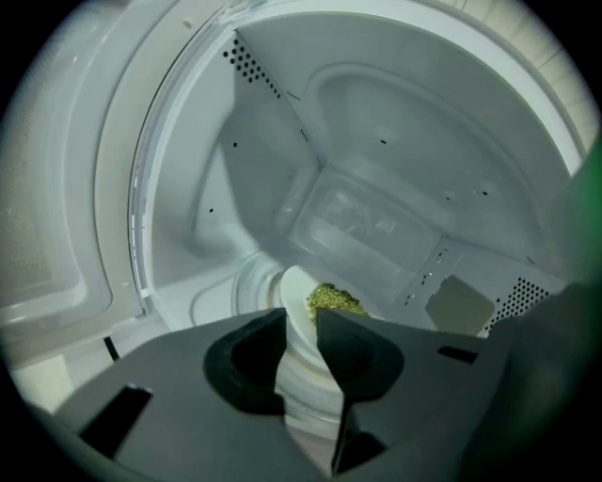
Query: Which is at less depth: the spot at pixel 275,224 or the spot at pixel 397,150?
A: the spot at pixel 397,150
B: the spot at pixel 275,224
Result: A
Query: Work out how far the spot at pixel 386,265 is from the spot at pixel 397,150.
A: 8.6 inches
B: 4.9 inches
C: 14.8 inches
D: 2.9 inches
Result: A
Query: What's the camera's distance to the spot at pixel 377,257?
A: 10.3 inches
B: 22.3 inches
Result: A
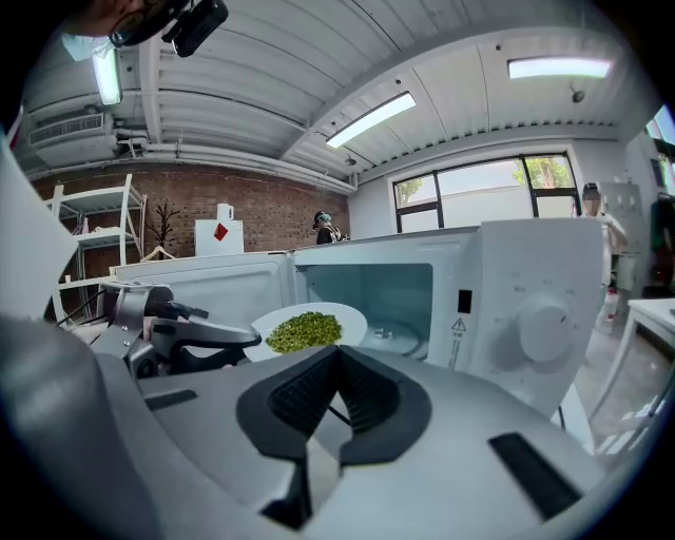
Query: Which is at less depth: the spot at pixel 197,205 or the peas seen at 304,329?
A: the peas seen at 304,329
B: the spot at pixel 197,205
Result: A
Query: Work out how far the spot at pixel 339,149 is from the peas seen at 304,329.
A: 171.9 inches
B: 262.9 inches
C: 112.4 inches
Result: C
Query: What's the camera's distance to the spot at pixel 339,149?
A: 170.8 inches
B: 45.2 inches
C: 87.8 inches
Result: C
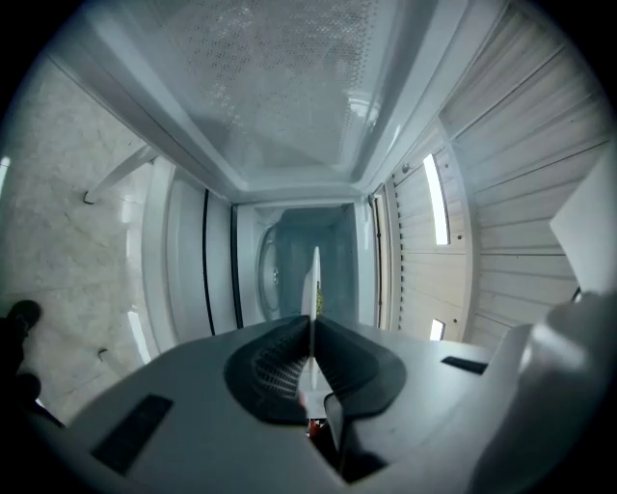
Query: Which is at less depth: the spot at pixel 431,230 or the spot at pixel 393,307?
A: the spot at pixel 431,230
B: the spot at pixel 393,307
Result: A
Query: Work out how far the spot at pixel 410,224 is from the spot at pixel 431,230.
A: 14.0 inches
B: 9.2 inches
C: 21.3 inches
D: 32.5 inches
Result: C
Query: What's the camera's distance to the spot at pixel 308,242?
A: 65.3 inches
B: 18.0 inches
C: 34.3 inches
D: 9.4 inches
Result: B
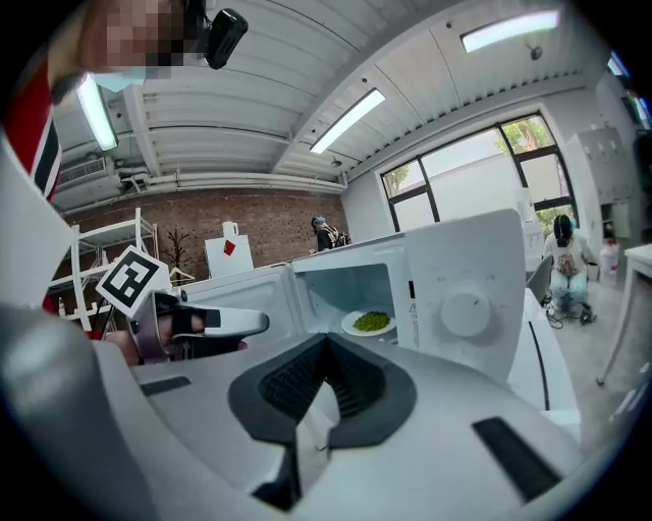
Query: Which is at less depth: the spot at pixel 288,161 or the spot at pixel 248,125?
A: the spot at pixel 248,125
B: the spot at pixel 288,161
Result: A
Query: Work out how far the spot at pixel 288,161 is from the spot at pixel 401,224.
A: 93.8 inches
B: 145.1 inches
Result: A
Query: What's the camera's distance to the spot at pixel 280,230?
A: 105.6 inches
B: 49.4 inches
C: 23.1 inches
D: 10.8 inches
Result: A
